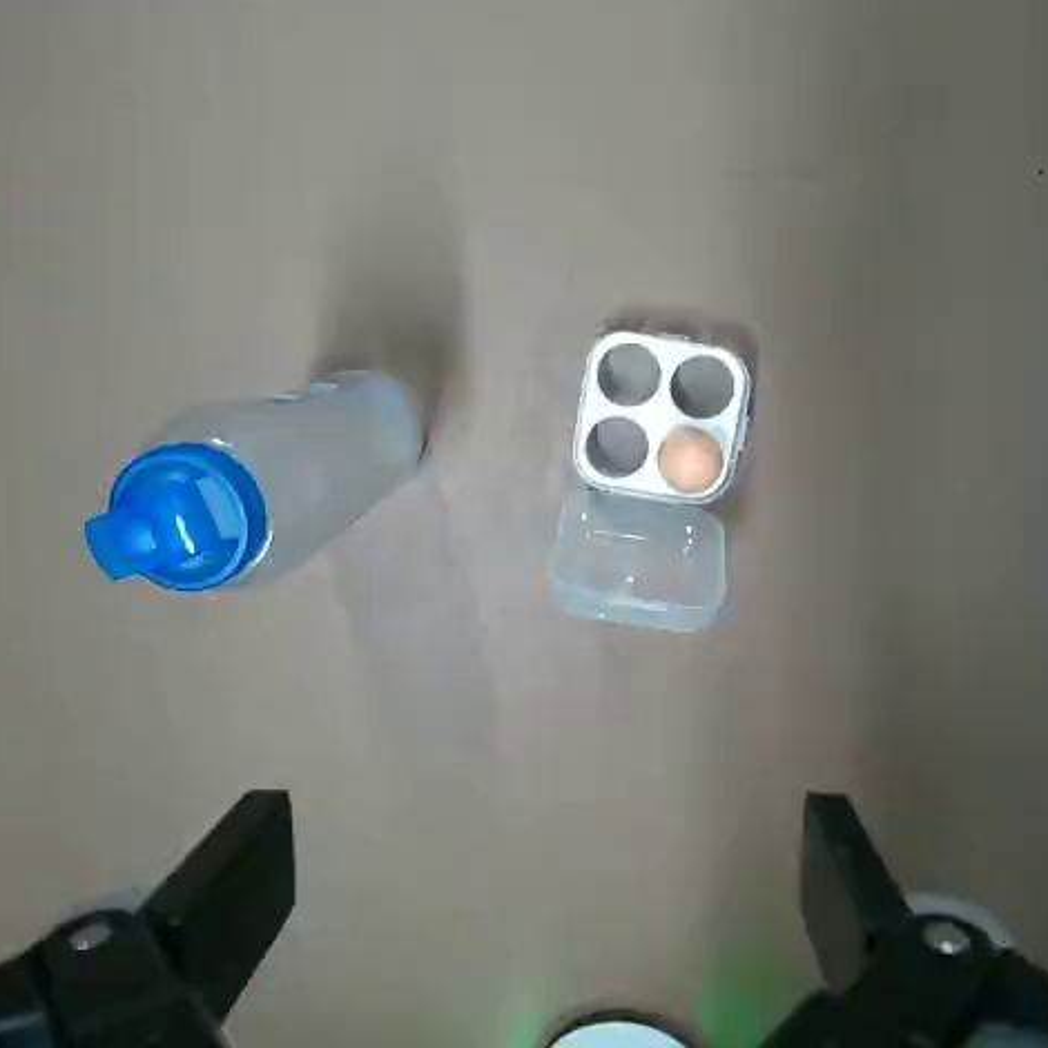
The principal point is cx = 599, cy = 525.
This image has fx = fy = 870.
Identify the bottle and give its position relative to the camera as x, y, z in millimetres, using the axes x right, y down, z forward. [-151, -15, 364]
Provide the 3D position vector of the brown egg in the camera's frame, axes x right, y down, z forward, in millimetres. [58, -42, 542]
